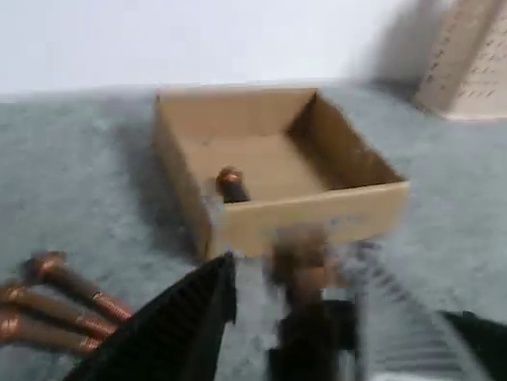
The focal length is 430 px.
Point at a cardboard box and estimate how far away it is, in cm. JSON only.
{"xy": [274, 140], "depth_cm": 38.8}
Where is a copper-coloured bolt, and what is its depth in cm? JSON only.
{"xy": [48, 267], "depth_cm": 23.2}
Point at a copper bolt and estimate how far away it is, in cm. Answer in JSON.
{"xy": [10, 326], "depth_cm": 21.1}
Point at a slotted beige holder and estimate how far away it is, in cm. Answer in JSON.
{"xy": [505, 26], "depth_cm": 48.9}
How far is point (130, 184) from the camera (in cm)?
29.9
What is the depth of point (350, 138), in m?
0.36
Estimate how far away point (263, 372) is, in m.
0.22
